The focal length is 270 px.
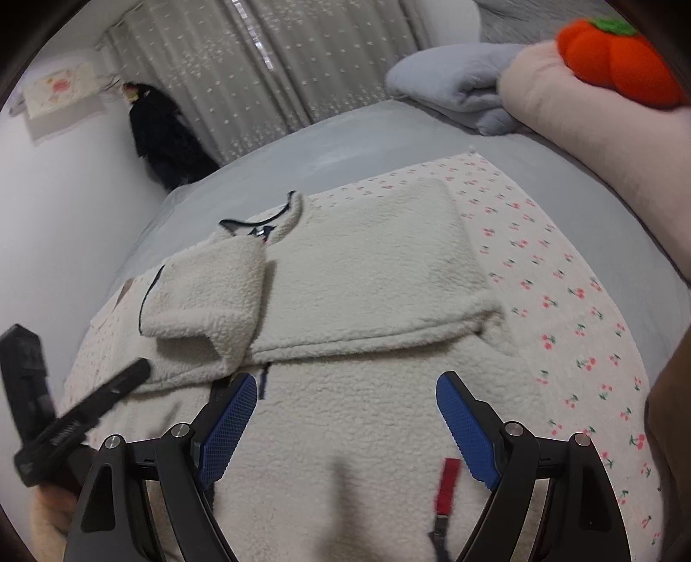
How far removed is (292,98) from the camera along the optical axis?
1.631 m

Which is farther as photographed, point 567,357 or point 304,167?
point 304,167

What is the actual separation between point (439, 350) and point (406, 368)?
0.028m

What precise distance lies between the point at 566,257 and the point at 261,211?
56.6 centimetres

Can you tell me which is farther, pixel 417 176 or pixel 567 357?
pixel 417 176

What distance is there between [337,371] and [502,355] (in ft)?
0.415

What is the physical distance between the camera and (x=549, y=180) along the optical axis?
0.303 metres

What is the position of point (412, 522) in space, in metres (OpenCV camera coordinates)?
(0.040, 0.134, 0.123)

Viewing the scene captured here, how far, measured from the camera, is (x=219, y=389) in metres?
0.242

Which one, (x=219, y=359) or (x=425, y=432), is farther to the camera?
(x=219, y=359)

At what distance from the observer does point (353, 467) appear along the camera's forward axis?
158 mm

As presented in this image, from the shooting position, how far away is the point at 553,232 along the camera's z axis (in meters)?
0.238

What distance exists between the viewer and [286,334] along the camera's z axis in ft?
0.746

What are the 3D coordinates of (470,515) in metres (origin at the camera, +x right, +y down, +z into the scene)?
(0.075, 0.127, 0.113)

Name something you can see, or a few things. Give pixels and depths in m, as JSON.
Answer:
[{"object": "cherry-print sheet", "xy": [562, 303], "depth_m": 0.188}, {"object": "cream fleece jacket", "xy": [367, 277], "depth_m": 0.244}]

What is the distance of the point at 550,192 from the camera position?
11.19 inches

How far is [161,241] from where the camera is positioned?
78.2 centimetres

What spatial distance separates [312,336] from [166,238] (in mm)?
877
